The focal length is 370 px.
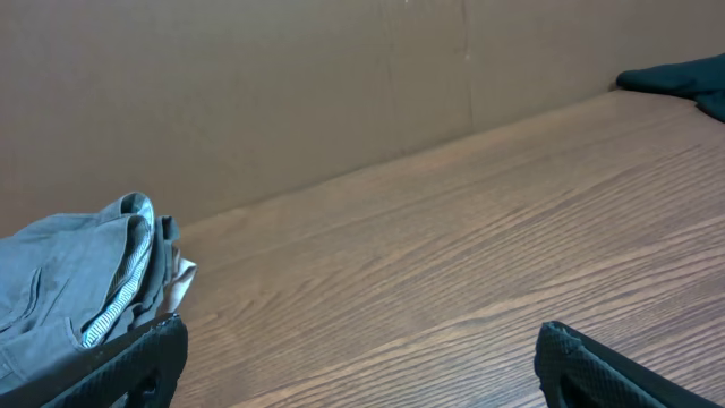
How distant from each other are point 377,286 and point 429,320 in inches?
2.78

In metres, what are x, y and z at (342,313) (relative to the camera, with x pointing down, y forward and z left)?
(0.103, 0.350, 0.020)

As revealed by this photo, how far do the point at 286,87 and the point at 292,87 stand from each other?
0.034 ft

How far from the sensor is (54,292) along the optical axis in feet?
1.039

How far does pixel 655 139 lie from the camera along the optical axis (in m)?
0.516

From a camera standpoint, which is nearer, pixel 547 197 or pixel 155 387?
pixel 155 387

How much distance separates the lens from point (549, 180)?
1.575 feet

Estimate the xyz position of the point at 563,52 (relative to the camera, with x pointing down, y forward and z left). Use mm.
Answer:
(-281, 673, -369)

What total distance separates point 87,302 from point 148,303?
0.151ft

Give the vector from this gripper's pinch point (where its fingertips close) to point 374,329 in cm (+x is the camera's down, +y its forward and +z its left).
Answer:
(7.6, 23.0, -1.1)

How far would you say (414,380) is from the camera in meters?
0.274

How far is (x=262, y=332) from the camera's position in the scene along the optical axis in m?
0.350

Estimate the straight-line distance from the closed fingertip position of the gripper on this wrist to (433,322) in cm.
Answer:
24.0

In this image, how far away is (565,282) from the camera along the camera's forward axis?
325 mm

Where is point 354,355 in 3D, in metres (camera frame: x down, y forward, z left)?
(0.125, 0.305, 0.008)

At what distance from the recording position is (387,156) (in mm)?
656

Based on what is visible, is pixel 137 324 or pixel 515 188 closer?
pixel 137 324

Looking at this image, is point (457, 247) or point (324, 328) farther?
point (457, 247)

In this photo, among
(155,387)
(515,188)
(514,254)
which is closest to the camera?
(155,387)

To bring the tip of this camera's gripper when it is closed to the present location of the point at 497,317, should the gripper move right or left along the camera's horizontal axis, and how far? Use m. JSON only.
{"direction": "right", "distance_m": 0.113}

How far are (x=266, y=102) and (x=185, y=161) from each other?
0.154m

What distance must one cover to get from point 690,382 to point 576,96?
62.7 centimetres

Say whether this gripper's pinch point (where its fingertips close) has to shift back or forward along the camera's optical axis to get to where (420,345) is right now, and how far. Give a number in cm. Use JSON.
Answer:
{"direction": "forward", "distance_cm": 20.5}

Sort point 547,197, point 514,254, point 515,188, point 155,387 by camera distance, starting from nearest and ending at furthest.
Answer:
point 155,387 → point 514,254 → point 547,197 → point 515,188

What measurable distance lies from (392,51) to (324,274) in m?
0.374

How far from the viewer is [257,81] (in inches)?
21.29

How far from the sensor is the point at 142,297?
341 mm
